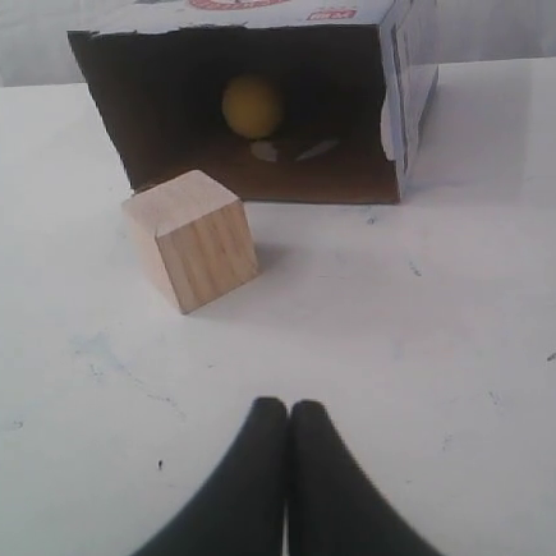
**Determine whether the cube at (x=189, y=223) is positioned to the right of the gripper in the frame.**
Nope

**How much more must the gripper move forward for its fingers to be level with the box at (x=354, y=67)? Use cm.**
33.0 cm along the approach axis.

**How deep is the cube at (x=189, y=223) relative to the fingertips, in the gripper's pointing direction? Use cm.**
26.3 cm in the pointing direction.

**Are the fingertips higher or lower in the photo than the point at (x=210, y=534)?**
In the photo, the fingertips appear higher than the point at (x=210, y=534).

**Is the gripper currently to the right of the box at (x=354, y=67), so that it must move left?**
Nope

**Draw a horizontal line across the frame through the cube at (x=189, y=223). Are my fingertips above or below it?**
In the frame, the fingertips are below the cube at (x=189, y=223).

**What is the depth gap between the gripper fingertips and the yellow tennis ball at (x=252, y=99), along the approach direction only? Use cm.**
Looks like 42.8 cm.

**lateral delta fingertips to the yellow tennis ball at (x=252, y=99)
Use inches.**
It comes to 0.9 in to the left.

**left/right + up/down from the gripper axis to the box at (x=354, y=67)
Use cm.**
Shift 4.7 cm to the right and 5.8 cm up.

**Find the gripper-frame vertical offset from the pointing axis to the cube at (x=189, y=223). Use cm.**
It's 2.7 cm down in the gripper's frame.

